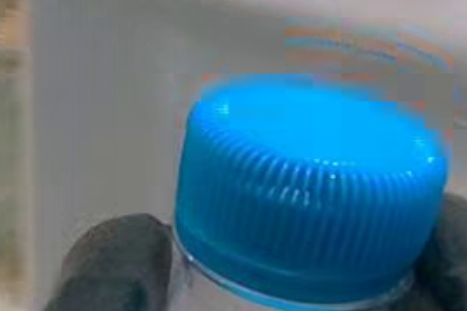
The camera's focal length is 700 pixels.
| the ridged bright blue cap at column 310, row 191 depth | 0.068 m. |
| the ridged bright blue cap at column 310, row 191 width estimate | 0.028 m. |
